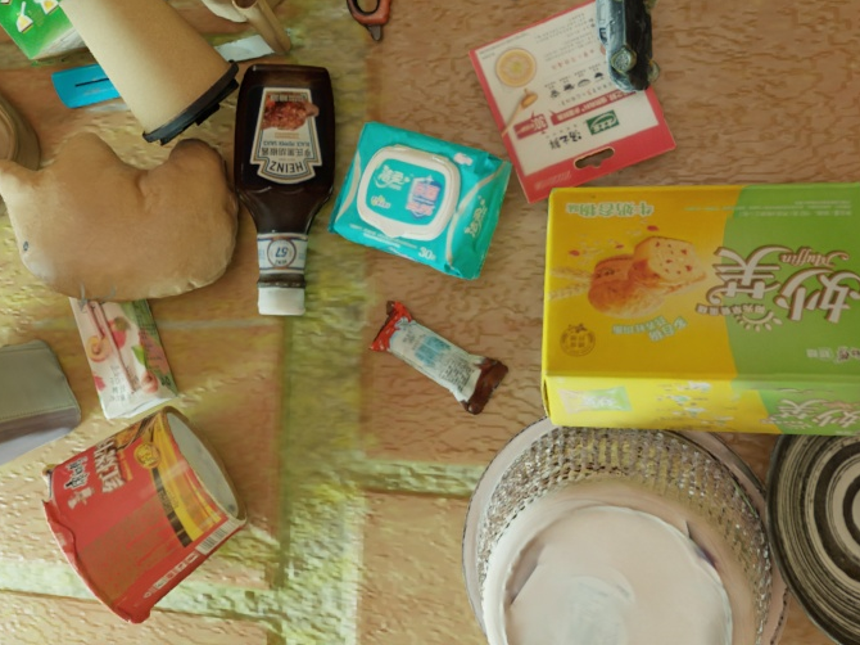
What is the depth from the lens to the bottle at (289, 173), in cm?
92.4
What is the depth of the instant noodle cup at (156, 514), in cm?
89.2
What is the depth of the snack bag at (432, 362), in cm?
89.0
